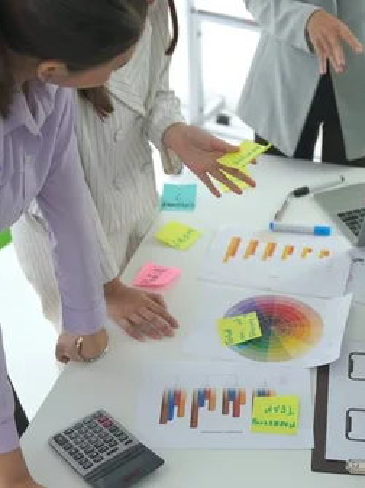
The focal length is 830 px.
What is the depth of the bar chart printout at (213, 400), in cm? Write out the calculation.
Edges: (137, 404), (313, 404)
Actual span across the line of sight ~ 27.0 cm
Span in the image = 313 - 137 = 176 px
Depth = focal length * actual span / span in the image = 830 * 27.0 / 176 = 127.3 cm
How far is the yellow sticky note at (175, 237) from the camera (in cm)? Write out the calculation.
Edges: (160, 227), (195, 242)
Actual span across the line of sight ~ 7.5 cm
Span in the image = sqrt((195 - 160)**2 + (242 - 227)**2) = 38 px
Depth = focal length * actual span / span in the image = 830 * 7.5 / 38 = 163.8 cm
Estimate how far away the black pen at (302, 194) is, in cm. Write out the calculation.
Edges: (272, 219), (344, 176)
Actual span across the line of sight ~ 18.1 cm
Span in the image = sqrt((344 - 272)**2 + (219 - 176)**2) = 84 px
Depth = focal length * actual span / span in the image = 830 * 18.1 / 84 = 178.8 cm
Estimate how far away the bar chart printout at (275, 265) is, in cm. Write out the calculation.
Edges: (205, 254), (350, 270)
Actual span across the line of sight ~ 27.8 cm
Span in the image = sqrt((350 - 205)**2 + (270 - 254)**2) = 146 px
Depth = focal length * actual span / span in the image = 830 * 27.8 / 146 = 158.0 cm
